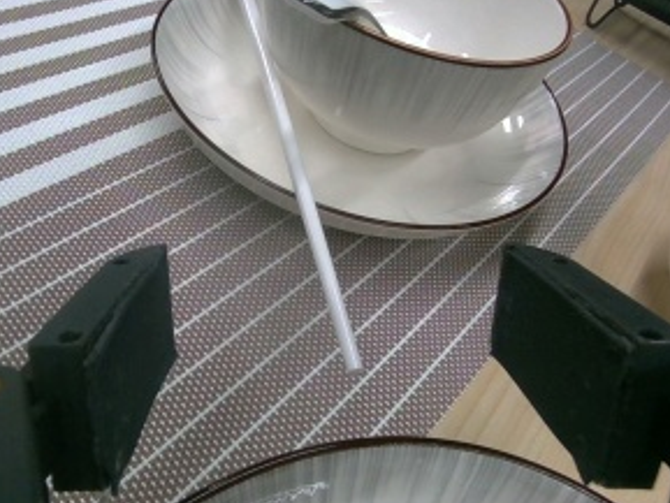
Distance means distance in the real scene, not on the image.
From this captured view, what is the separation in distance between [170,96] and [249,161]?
0.129ft

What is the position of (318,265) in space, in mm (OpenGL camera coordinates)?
(-5, -4, -142)

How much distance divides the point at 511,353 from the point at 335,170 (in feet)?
0.422

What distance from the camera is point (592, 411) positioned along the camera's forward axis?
0.249 feet

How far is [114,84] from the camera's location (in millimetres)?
215

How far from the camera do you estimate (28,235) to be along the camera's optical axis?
0.525 feet

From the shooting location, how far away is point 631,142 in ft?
0.987

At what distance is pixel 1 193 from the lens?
16.6 centimetres

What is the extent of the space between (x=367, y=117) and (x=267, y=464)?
0.118 metres

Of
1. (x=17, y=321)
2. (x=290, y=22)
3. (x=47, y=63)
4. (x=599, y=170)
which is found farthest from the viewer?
(x=599, y=170)

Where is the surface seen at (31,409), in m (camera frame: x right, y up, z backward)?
(-0.038, -0.020, -0.059)

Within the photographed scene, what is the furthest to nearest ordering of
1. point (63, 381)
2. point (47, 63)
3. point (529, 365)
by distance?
point (47, 63) → point (529, 365) → point (63, 381)

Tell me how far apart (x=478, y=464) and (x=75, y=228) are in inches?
5.65

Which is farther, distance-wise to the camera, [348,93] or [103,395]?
[348,93]

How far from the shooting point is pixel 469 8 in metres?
0.228

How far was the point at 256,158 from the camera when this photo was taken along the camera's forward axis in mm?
201

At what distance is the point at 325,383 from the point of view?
160mm

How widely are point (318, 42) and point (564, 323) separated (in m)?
0.116

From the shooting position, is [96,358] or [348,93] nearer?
[96,358]

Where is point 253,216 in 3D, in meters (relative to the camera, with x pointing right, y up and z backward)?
(-0.032, 0.013, -0.192)

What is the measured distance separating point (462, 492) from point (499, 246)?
0.124 metres

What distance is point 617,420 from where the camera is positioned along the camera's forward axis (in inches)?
2.82

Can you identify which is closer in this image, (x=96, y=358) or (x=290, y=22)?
(x=96, y=358)
